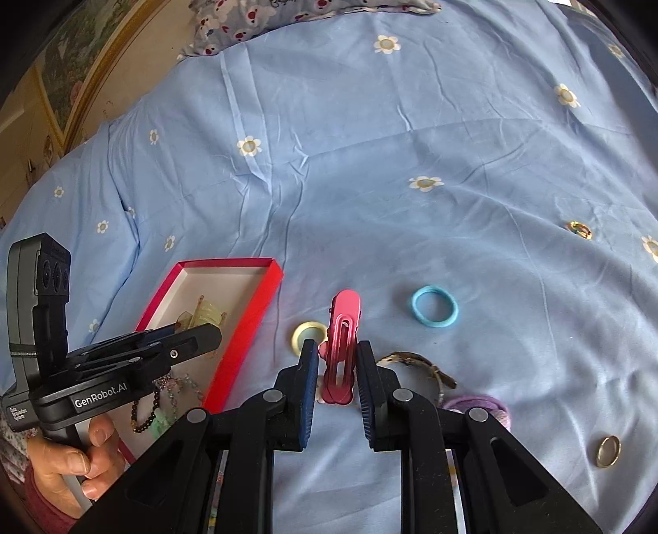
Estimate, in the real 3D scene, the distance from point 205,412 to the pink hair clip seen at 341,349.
approximately 2.7 inches
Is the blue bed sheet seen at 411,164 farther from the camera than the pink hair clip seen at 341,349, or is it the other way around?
the blue bed sheet
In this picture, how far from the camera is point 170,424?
approximately 7.5 inches
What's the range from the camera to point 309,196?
approximately 15.4 inches
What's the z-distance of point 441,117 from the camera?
approximately 12.2 inches
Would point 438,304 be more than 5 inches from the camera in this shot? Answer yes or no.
yes
